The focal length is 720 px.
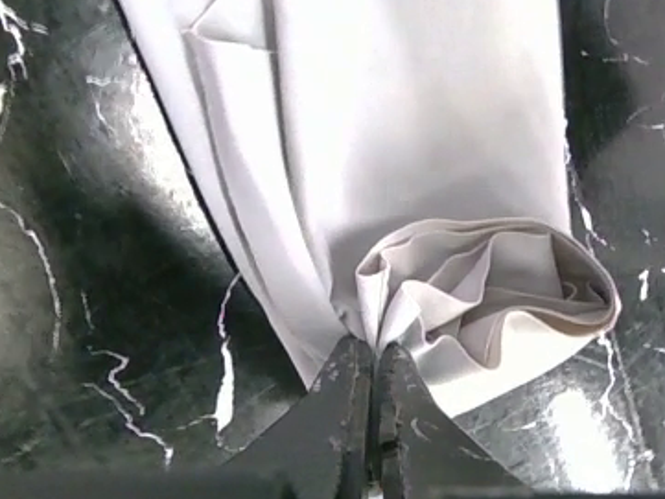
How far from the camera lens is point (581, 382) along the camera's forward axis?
7.54 inches

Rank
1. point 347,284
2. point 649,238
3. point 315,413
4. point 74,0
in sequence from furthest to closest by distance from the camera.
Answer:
point 649,238 > point 347,284 > point 74,0 > point 315,413

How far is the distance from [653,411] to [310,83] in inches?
5.55

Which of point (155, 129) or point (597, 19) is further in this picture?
point (597, 19)

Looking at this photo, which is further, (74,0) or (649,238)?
(649,238)

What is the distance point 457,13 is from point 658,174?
0.077 meters

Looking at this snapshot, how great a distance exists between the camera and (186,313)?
0.150m

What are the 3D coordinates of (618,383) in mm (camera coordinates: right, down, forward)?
(81, 38, 197)

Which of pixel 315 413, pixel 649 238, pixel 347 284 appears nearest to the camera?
pixel 315 413

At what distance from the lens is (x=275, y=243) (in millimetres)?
147

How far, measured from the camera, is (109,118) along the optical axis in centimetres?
13.8

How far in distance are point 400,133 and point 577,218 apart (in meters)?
0.058

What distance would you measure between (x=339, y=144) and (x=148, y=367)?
60 millimetres

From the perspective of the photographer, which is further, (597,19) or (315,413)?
(597,19)

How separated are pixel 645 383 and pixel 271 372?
11.3 cm

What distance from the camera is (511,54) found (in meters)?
0.159

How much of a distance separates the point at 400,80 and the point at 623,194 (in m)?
0.074

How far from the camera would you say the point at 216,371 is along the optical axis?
155mm

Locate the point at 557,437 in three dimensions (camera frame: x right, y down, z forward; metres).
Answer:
(0.062, 0.052, 0.192)

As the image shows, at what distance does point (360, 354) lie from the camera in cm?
13.4

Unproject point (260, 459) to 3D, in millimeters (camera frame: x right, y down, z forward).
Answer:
(-8, 25, 85)

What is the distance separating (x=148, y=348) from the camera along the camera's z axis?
5.86 inches

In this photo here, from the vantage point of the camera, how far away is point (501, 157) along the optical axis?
165 millimetres
